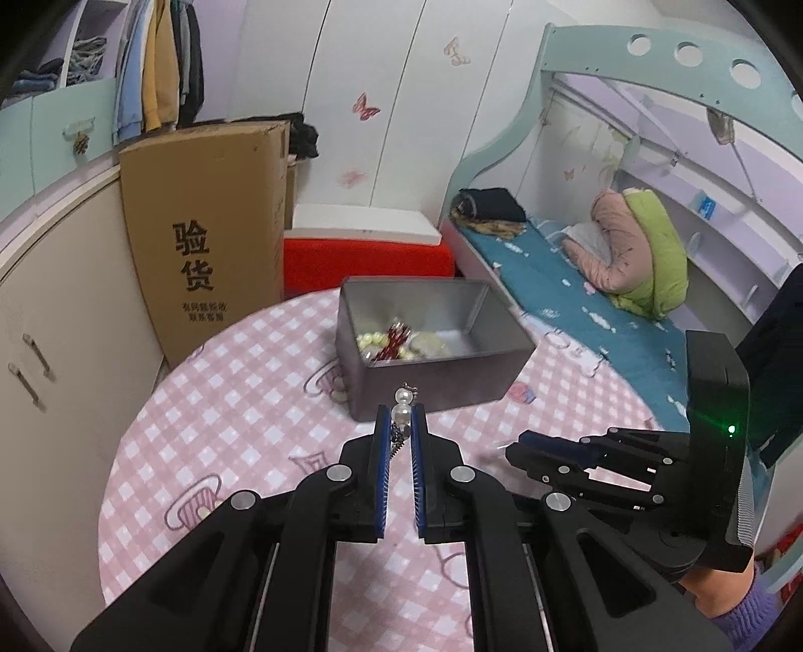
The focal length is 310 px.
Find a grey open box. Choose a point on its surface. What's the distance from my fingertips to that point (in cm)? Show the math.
Where the fingertips would meet: pixel (402, 417), depth: about 13.1 cm
Grey open box: pixel (432, 361), depth: about 20.1 cm
Forward = object depth - fingertip depth = 20.1 - 13.1 = 7.0 cm
Right of the fingertips: about 1.9 cm
Down from the fingertips: about -1.9 cm
Total distance = sqrt(forward^2 + right^2 + down^2) = sqrt(7.0^2 + 1.9^2 + (-1.9)^2) = 7.5 cm
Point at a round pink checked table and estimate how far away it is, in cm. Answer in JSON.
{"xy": [226, 427], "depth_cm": 19.9}
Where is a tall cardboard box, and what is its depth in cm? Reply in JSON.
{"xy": [206, 235], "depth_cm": 66.8}
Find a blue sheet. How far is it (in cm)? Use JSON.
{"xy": [577, 301], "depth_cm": 112.9}
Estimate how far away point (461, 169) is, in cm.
139.6
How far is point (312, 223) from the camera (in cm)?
119.7
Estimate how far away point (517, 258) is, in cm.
127.2
